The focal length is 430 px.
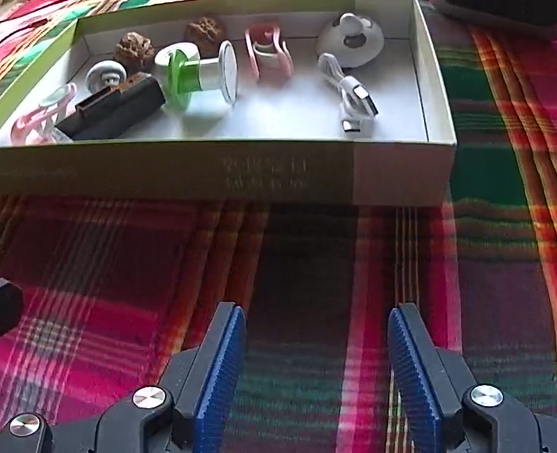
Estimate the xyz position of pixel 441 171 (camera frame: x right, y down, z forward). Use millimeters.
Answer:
(61, -20, 151)

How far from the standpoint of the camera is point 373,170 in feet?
0.51

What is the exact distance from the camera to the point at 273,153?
155mm

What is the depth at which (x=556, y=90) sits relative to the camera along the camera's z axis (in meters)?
0.21

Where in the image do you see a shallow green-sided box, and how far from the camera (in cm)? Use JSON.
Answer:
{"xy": [204, 175], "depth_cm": 16.9}

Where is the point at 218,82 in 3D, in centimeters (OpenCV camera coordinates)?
(-3.1, -7.3, 21.1)

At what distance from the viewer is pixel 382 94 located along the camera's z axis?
0.709 ft

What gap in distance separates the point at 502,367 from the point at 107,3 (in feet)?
1.48

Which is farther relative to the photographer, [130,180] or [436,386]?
[130,180]

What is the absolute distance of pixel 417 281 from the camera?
0.15 meters

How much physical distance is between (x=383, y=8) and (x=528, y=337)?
0.21 meters

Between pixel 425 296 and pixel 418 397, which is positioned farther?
pixel 425 296

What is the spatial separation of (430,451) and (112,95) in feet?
0.69

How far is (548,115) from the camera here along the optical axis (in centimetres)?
19.8

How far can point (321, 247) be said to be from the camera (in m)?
0.17

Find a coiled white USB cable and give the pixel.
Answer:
(355,91)

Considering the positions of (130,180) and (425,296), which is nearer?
(425,296)

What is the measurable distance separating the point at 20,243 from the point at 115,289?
6.7cm

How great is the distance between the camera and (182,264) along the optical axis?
168 millimetres
